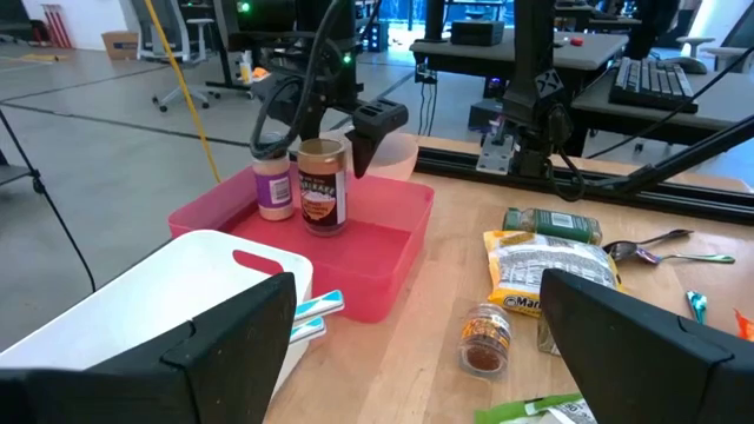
How wide do my fingers need to spread to hold the brown jar, in millimeters? Just the number. -> 55
Q: distance between the red bin at x=377, y=254 and the brown jar at x=323, y=183, in millimeters? Just the number. -> 107
Measure longest side of the brown jar. Measure in millimeters. Just the number. -> 118
